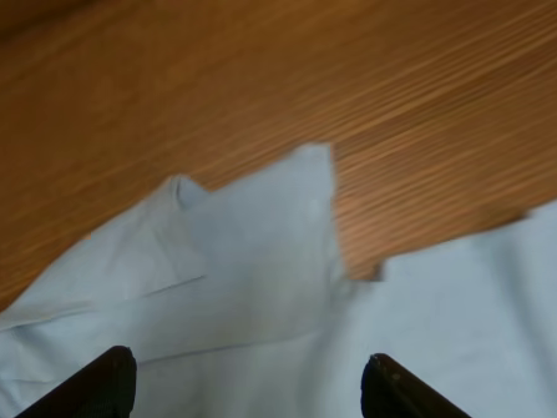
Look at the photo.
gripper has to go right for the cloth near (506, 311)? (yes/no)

Yes

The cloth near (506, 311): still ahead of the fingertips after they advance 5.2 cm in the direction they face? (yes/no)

Yes

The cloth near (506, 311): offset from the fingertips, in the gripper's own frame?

Right 14.6 cm, then down 7.3 cm, then forward 11.5 cm

